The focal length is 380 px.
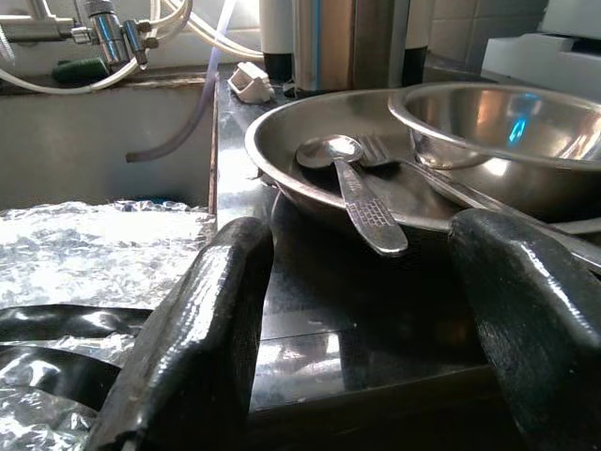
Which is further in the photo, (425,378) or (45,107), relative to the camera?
(45,107)

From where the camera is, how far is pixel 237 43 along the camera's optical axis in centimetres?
52.1

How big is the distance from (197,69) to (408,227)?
48.7cm

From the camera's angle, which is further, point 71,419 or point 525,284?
point 71,419

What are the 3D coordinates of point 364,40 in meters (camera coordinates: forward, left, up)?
(0.325, -0.057, 0.159)

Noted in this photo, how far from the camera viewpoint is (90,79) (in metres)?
0.473

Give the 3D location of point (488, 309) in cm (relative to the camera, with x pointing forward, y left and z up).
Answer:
(7.9, -4.1, -1.9)

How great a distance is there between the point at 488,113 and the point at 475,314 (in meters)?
0.159

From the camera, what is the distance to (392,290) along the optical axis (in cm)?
13.8

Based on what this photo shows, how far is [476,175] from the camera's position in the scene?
0.163 metres

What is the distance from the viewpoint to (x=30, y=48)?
0.467 metres

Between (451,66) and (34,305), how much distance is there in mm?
510

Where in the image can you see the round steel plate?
(310, 178)

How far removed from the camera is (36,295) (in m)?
0.124

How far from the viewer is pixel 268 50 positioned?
0.428 m

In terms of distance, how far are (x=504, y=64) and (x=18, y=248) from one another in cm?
54.0

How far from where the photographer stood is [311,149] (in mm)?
221

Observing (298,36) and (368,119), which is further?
(298,36)
